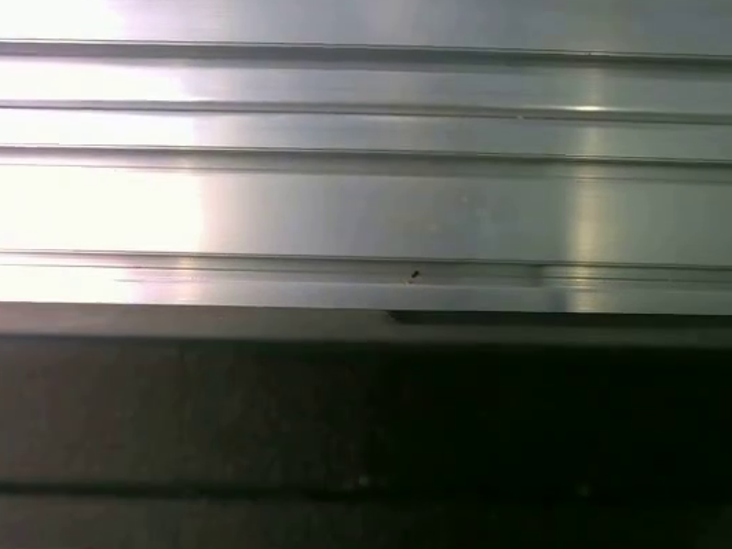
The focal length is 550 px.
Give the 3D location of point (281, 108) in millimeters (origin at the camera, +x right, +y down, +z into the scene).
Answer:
(-31, -62, 204)

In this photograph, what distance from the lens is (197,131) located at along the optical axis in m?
0.206

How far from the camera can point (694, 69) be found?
197 millimetres

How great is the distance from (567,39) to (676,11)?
0.041m

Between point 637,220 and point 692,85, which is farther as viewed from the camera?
point 637,220

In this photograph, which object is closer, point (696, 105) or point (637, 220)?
point (696, 105)

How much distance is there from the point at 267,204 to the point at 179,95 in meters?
0.050

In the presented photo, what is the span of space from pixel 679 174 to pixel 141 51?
0.695 ft

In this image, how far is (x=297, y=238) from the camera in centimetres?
21.8

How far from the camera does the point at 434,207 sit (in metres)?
0.217

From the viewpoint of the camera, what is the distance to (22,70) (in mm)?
205

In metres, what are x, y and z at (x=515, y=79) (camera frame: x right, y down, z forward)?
(0.055, -0.072, 0.200)

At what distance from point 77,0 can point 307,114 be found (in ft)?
0.306

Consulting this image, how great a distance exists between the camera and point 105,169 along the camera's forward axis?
0.696 ft

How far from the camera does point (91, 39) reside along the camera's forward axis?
203 mm

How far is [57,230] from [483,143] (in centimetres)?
16.8

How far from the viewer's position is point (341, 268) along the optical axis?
0.725ft

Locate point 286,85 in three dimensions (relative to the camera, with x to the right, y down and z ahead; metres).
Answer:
(-0.029, -0.069, 0.202)

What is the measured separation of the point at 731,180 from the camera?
0.213m

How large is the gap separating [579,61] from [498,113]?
0.035 metres
